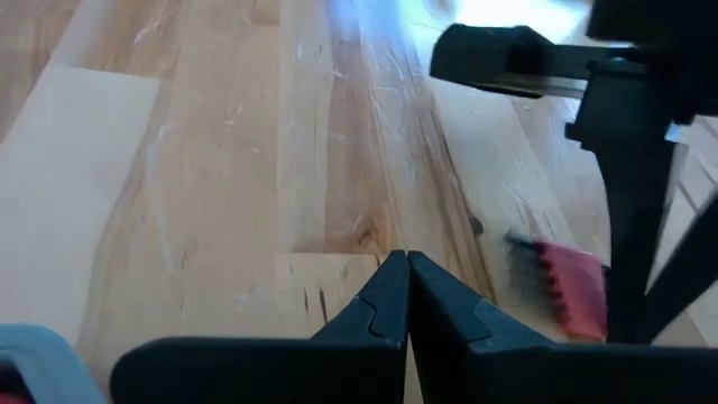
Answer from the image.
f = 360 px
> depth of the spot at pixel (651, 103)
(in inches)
Its depth is about 4.1 inches.
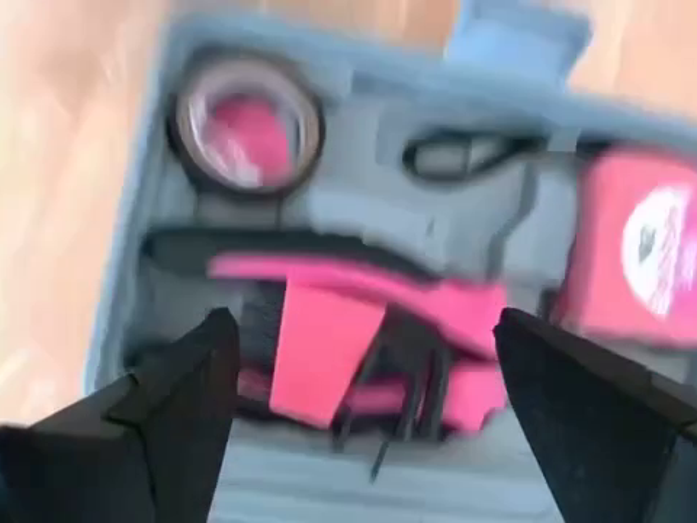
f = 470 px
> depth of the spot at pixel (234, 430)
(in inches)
Its depth is about 5.7 inches.
